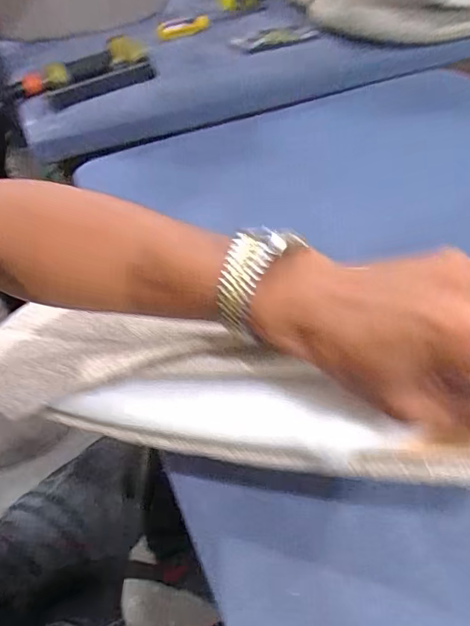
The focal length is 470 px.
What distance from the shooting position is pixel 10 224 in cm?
28.5

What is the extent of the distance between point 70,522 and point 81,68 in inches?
27.02

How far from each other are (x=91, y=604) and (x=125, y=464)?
0.172 metres

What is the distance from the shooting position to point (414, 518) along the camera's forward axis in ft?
1.071

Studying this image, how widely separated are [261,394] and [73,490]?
16.46 inches

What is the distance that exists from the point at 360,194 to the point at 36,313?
0.634 m

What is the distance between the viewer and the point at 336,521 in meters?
0.332

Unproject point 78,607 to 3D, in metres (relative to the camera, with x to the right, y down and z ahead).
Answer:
(-0.164, 0.308, 0.487)

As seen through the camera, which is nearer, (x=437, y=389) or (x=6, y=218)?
(x=437, y=389)

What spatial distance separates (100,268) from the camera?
0.275m

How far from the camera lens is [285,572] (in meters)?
0.312

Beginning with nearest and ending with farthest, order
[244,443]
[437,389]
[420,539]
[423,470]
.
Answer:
1. [437,389]
2. [423,470]
3. [244,443]
4. [420,539]

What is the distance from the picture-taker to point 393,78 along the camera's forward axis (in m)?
0.866

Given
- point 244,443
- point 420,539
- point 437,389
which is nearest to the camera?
point 437,389

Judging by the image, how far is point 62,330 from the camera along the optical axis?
365mm

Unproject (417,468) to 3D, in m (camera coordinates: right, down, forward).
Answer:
(0.095, 0.082, 0.244)

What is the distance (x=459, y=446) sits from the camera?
22.9 cm

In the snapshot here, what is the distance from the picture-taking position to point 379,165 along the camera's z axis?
0.820 m

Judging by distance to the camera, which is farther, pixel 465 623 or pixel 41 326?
pixel 41 326

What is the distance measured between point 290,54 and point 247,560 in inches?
34.89

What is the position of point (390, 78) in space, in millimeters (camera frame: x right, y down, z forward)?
(287, -434, 863)

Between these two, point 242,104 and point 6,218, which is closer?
point 6,218

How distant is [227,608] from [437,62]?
942 millimetres
